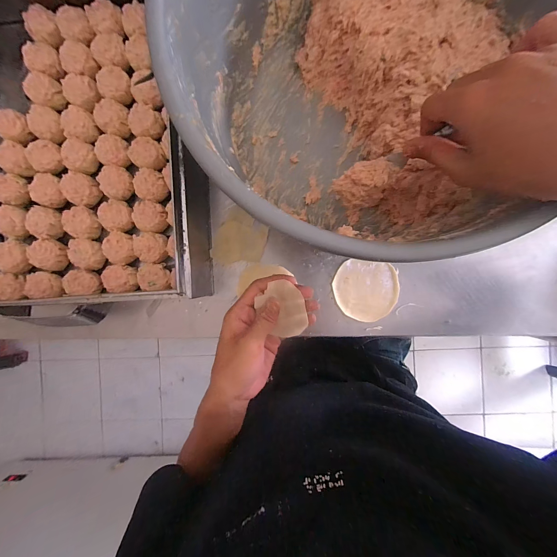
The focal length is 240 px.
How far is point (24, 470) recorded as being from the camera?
1110 mm

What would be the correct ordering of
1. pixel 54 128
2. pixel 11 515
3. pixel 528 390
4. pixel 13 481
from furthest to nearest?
pixel 528 390 → pixel 13 481 → pixel 11 515 → pixel 54 128

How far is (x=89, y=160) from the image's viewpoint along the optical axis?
0.316 m

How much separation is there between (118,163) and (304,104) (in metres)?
0.261

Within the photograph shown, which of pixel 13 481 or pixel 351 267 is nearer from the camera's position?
pixel 351 267

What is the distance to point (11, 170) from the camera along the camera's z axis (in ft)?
1.038

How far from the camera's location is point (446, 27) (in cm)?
23.8

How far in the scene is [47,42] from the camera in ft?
1.024

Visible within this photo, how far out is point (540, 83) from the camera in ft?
0.474

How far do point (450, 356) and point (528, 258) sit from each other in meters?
1.016

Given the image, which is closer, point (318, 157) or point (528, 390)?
point (318, 157)

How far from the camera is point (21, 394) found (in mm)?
1248

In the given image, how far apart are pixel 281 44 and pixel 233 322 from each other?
0.365 meters

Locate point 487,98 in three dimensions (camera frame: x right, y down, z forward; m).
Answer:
(0.140, -0.121, 0.162)

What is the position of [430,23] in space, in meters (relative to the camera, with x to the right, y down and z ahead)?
(0.152, -0.255, 0.241)

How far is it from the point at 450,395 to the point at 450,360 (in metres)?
0.176

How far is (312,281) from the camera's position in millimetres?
342

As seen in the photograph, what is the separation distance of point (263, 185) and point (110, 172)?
195 millimetres

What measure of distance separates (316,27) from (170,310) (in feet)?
1.343

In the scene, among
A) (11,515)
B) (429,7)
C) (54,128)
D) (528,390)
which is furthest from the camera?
(528,390)

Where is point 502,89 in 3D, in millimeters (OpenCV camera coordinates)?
(144, -122, 155)

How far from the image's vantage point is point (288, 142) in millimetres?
335

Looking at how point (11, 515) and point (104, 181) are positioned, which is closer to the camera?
point (104, 181)
